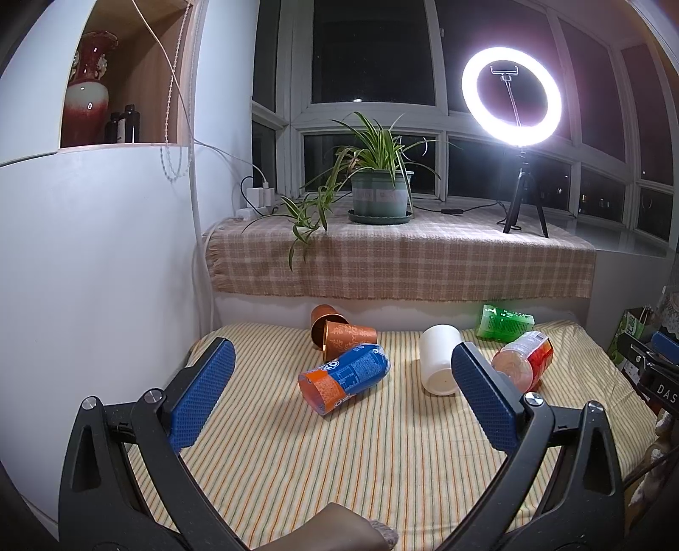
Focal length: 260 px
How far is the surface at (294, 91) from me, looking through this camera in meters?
1.009
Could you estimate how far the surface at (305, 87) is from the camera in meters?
1.002
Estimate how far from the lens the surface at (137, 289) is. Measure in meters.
0.333
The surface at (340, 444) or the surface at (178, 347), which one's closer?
surface at (340, 444)
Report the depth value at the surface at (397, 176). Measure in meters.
0.516
